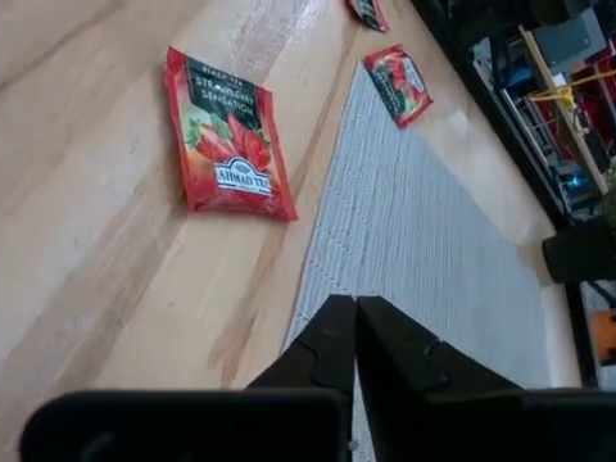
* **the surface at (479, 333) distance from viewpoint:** 0.337 meters
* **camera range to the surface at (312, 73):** 0.269 meters
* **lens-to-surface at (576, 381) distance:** 0.500 meters
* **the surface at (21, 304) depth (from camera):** 0.120 meters
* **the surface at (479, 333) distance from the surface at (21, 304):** 0.317 meters
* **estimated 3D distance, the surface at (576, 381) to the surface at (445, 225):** 0.322 meters
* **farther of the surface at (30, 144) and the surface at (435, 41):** the surface at (435, 41)
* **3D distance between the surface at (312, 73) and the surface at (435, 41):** 0.296 meters
